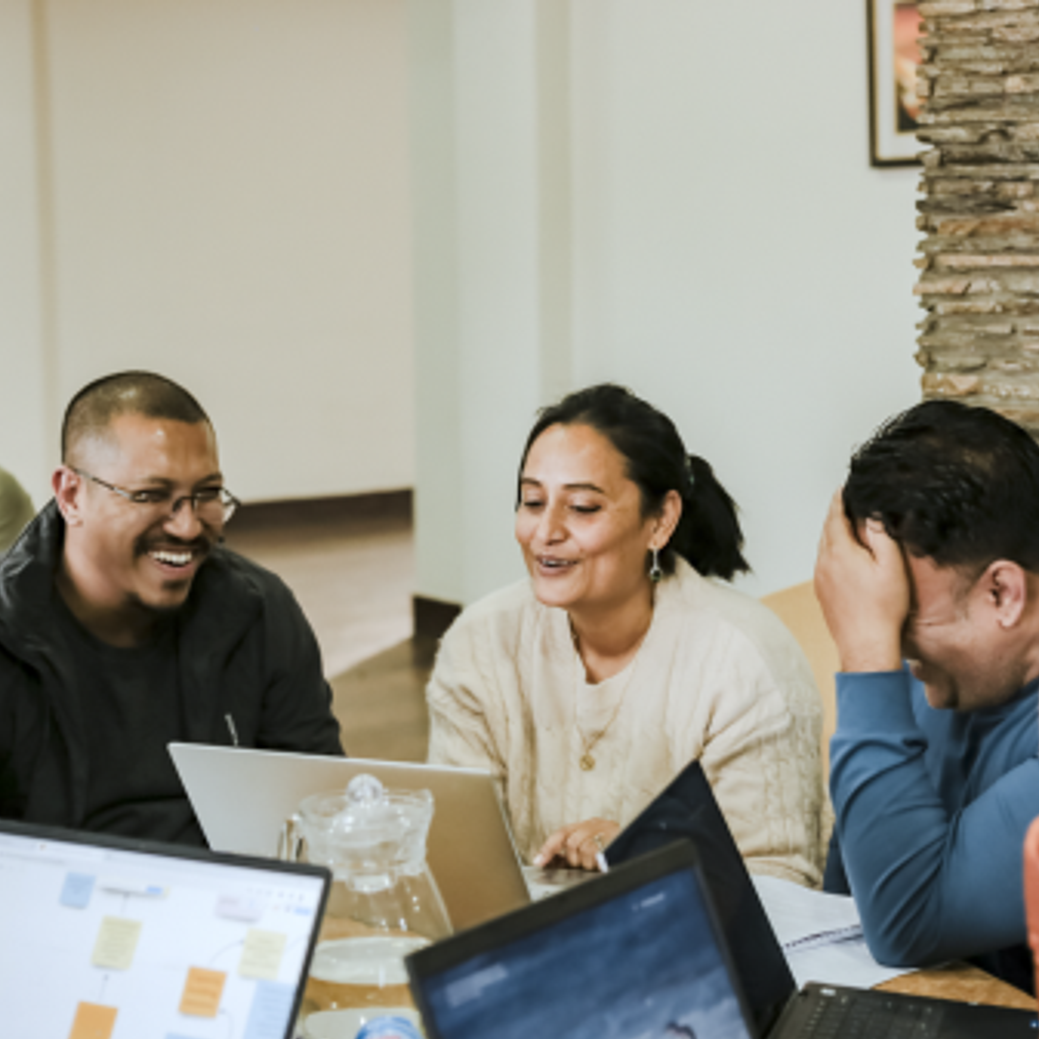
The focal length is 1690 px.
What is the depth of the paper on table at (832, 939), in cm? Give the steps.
Endpoints: (753, 876), (912, 971)
True span ≈ 19.8 cm
Apparent span = √((912 - 753)² + (971 - 876)²) = 185 px
Depth = focal length × true span / apparent span = 1690 × 19.8 / 185 = 180.9 cm
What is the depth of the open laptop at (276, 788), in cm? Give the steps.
Endpoints: (198, 820), (516, 852)
True span ≈ 30.6 cm
Apparent span = √((516 - 198)² + (852 - 820)²) = 320 px
Depth = focal length × true span / apparent span = 1690 × 30.6 / 320 = 161.6 cm
